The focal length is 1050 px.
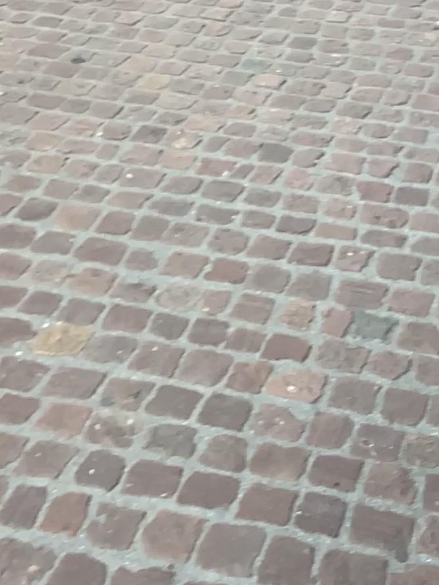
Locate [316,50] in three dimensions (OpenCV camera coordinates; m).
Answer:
(0.32, -0.80, 3.42)

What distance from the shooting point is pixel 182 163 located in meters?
2.86

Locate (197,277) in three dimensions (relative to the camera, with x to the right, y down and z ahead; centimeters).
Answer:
(-5, -4, 245)

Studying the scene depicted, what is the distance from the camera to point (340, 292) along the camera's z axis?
237cm

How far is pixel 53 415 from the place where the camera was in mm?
2098

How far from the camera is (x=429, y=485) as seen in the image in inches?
74.6

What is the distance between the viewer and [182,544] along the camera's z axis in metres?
1.82

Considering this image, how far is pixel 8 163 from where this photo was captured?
291 centimetres

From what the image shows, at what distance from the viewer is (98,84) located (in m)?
3.27

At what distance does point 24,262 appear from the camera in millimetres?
2525

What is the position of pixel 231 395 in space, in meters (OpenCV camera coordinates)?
(0.03, 0.21, 2.12)

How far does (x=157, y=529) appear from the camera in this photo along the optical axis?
186 centimetres
